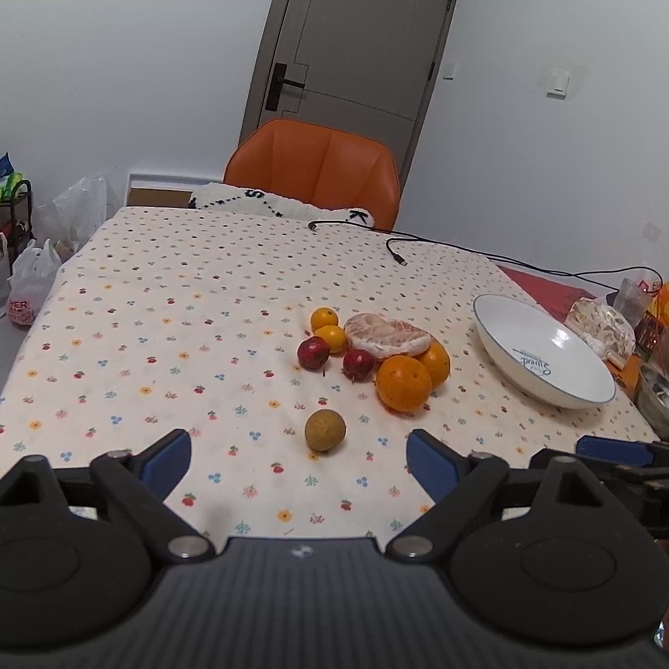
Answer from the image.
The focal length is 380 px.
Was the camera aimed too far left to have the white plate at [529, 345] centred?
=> yes
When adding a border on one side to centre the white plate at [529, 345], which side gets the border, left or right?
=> right
